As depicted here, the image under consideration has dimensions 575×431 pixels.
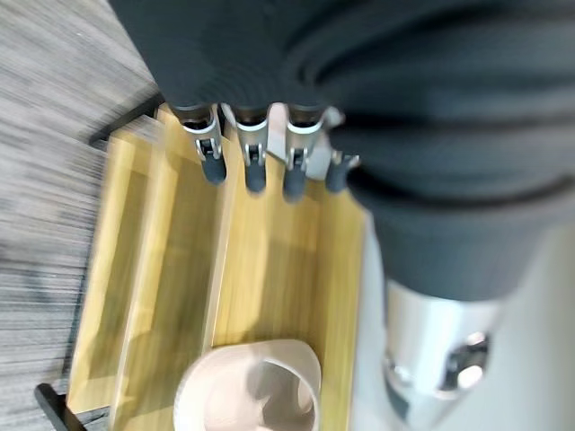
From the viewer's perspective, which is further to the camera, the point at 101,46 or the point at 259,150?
the point at 101,46

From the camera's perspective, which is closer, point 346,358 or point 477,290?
point 477,290

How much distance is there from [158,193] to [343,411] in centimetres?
42.7

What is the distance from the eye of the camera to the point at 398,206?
62 millimetres

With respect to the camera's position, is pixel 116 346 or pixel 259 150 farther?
pixel 116 346

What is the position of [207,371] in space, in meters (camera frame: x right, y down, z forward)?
(-0.082, 0.132, 0.267)

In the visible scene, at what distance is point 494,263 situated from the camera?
0.062 m

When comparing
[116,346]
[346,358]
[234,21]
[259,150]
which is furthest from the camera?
[116,346]

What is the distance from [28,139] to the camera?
19.85 inches

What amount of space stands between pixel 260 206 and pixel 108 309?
387mm

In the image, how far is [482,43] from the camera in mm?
39

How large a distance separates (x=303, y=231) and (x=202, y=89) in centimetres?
37.4

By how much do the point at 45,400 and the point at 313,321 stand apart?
481 millimetres

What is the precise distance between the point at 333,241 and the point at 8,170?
0.584 m

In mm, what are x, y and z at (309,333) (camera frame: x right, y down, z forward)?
(27, 165, 455)

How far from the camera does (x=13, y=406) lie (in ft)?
1.597

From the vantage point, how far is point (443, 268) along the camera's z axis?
66mm

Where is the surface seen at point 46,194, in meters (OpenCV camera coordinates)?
(-0.469, -0.074, 0.527)

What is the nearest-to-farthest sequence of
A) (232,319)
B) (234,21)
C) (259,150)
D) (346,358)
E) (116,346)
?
(234,21), (259,150), (232,319), (346,358), (116,346)

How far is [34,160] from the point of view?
512 mm

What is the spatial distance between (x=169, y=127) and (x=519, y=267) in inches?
18.89

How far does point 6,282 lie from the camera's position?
483 millimetres

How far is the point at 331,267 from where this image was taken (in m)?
0.461
